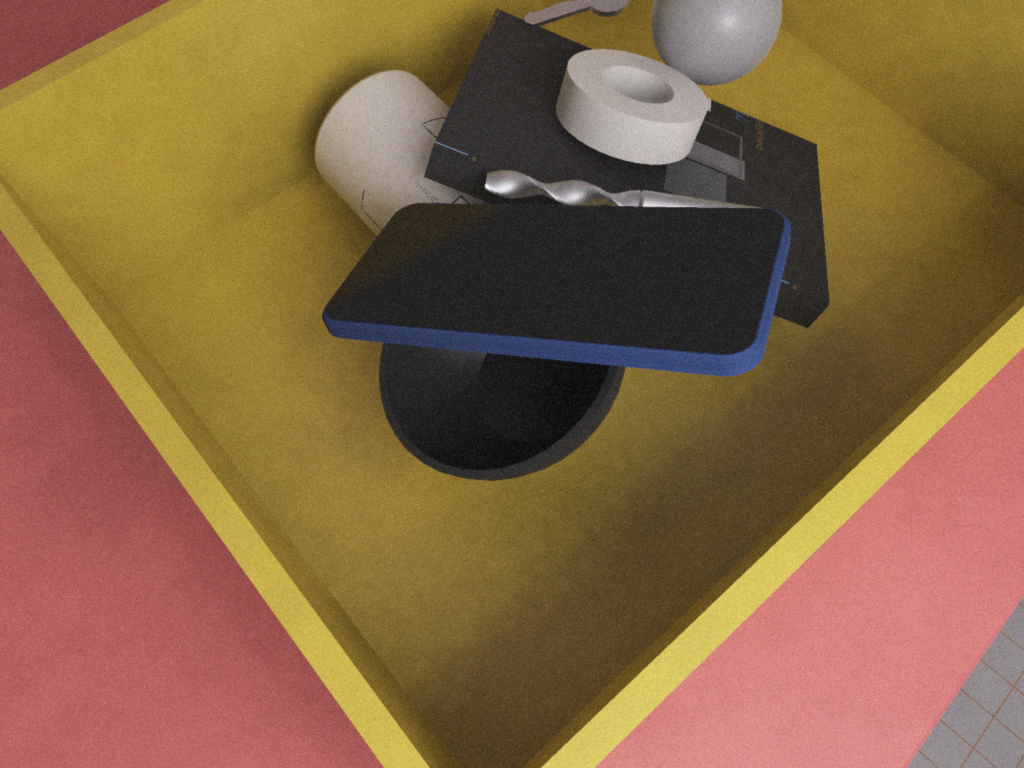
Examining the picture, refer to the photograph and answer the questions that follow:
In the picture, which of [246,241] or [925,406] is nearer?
[925,406]

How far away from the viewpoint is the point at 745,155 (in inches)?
15.05

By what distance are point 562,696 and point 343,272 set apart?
0.721 feet

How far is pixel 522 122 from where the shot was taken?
1.122 feet

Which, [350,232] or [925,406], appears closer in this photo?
[925,406]

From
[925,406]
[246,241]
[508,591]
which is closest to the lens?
[925,406]

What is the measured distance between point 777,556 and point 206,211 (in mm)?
306

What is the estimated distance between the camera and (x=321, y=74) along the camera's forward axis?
376mm

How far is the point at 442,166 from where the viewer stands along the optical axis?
0.320 meters

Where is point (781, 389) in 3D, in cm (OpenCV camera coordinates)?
(12.4, 0.3, 37.2)

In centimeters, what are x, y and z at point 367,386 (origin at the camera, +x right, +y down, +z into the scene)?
(-6.6, 0.1, 37.1)

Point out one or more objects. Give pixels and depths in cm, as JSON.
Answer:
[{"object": "phone", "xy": [572, 283], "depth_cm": 25.6}]

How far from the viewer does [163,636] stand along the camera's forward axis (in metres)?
0.329

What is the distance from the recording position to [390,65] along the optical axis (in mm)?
402

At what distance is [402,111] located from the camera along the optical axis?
0.353 meters

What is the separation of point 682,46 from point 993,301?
0.197m

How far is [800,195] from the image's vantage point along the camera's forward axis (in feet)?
1.236

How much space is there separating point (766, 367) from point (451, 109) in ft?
0.602
